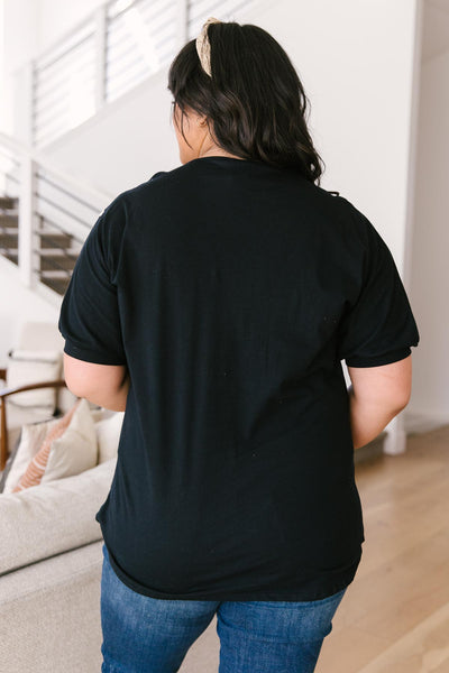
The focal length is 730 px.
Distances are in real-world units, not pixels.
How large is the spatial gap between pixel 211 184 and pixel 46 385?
11.7ft

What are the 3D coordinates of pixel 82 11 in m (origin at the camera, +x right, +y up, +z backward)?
(-1.63, 3.73, -8.42)

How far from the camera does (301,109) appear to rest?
0.90 m

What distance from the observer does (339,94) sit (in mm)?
4906

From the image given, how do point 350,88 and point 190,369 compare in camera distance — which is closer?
point 190,369

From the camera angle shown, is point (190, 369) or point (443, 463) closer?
point (190, 369)

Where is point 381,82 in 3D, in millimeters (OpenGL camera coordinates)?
(1014, 1647, -4754)

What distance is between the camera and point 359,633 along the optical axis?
96.0 inches

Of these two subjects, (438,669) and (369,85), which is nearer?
(438,669)

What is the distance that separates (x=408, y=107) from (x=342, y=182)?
636 millimetres

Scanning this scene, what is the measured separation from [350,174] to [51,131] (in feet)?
12.0

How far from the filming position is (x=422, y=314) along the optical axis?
636 centimetres

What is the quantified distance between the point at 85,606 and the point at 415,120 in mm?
4099

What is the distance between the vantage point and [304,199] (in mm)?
854

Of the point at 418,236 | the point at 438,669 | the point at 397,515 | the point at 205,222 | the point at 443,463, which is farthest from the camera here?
the point at 418,236

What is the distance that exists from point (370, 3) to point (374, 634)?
3.93 metres

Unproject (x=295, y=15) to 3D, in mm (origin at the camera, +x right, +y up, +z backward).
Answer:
(489, 2208, -5039)

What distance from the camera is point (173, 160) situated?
5.84 metres

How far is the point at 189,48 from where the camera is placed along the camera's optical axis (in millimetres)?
909

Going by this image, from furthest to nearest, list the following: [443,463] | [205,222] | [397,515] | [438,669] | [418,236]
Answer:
1. [418,236]
2. [443,463]
3. [397,515]
4. [438,669]
5. [205,222]

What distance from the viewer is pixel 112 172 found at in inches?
248

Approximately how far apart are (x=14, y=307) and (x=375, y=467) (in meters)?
2.95

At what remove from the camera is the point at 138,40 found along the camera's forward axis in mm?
6434
